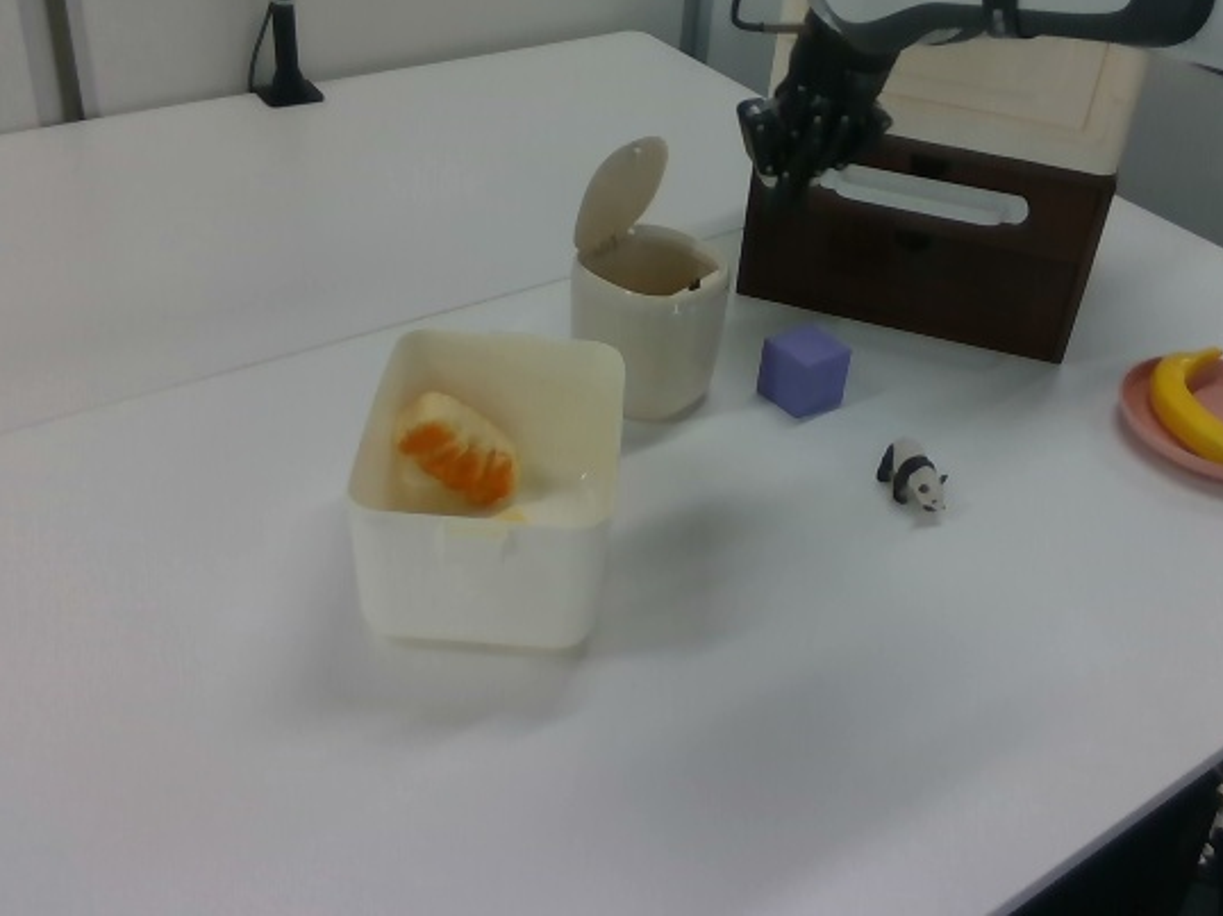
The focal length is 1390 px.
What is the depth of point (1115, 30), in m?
0.712
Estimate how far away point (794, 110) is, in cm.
103.3
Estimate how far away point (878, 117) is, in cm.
108.0
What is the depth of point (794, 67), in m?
1.016
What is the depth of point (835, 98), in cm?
100.7
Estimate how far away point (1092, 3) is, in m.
0.715
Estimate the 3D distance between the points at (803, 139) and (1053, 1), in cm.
33.7
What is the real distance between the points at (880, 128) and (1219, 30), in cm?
40.8
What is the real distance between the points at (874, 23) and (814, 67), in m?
0.179
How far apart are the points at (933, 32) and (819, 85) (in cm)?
18.2
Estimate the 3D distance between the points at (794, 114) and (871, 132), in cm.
8.0
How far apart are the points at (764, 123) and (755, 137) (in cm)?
1.3
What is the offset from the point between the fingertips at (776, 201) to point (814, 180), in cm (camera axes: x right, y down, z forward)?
2.9, -1.4, -2.0
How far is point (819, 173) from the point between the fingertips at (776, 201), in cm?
4.5
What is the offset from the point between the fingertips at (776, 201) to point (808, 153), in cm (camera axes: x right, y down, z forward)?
2.4, -3.5, -2.0
